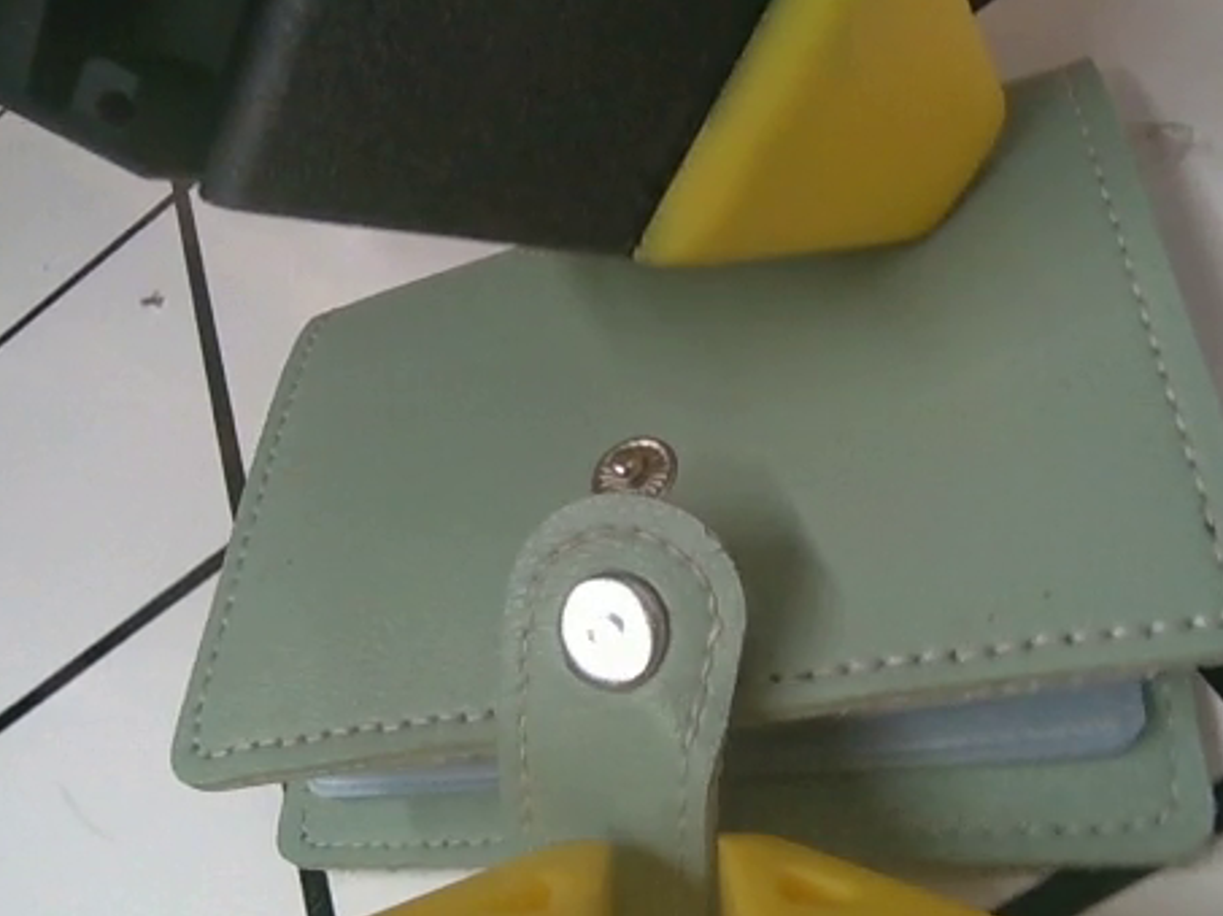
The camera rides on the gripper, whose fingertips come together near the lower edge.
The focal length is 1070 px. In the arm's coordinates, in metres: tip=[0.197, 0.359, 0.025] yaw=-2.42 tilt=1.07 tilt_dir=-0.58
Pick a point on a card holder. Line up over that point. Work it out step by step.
Card holder: at (943, 463)
Spot straight below the gripper: (668, 894)
Error right in the picture ≈ 0.030 m
Error up in the picture ≈ 0.034 m
Picture right, in the arm's axes = (cos(yaw), sin(yaw)) = (cos(-2.42), sin(-2.42)) = (-0.751, -0.661)
Picture up, in the arm's axes = (-sin(yaw), cos(yaw)) = (0.661, -0.751)
Move = error right · picture right + error up · picture up = 0.030 · (-0.751, -0.661) + 0.034 · (0.661, -0.751) = (0.000, -0.045) m
Target = tip + move = (0.197, 0.359) + (0.000, -0.045) = (0.197, 0.314) m
Length of the move = √(0.000² + (-0.045)²) = 0.045 m
Lined up before the move (within 0.02 m)? 0.045 ≥ 0.02, so no
